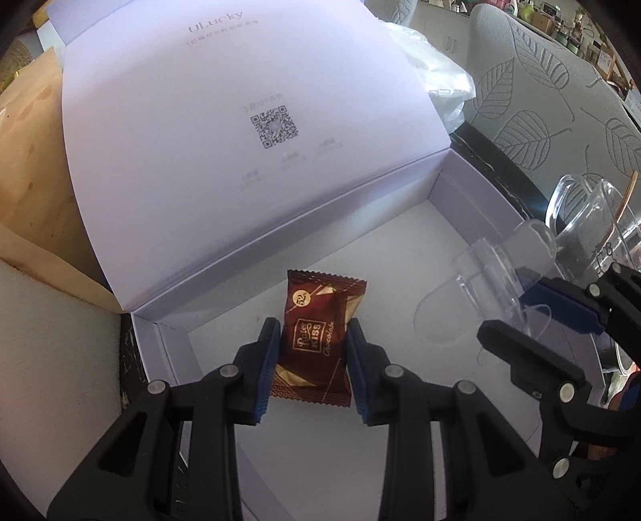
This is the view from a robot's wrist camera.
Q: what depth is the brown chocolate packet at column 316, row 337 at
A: About 0.115 m
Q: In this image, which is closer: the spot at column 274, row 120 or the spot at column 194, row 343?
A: The spot at column 274, row 120
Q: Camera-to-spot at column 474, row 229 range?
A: About 0.152 m
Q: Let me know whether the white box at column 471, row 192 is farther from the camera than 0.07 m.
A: Yes
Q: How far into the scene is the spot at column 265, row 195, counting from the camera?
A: About 0.111 m
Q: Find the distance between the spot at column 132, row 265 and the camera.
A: About 0.097 m
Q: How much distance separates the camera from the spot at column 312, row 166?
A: About 0.115 m
